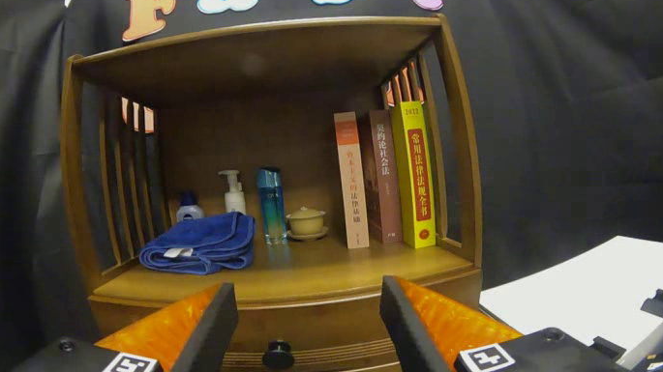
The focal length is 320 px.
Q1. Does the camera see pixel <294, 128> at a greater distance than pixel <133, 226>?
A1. Yes

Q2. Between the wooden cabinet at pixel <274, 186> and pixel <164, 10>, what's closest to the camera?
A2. The wooden cabinet at pixel <274, 186>

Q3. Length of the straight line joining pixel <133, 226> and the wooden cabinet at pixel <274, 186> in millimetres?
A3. 313 millimetres

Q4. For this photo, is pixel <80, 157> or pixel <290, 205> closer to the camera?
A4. Pixel <80, 157>

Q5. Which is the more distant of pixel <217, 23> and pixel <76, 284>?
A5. Pixel <217, 23>

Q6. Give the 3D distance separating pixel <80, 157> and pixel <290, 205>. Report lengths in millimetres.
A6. 479 millimetres

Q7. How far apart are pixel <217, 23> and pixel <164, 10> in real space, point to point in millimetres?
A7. 303 millimetres

